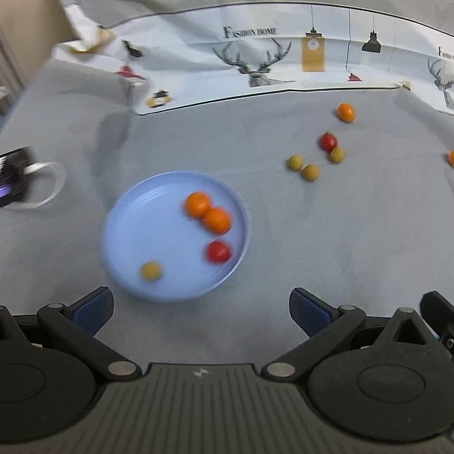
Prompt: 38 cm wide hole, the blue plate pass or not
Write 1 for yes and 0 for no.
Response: 1

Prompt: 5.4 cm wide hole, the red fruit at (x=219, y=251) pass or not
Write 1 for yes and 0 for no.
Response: 1

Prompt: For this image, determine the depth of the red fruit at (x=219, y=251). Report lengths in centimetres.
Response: 33.3 cm

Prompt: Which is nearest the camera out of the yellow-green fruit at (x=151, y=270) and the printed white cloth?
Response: The yellow-green fruit

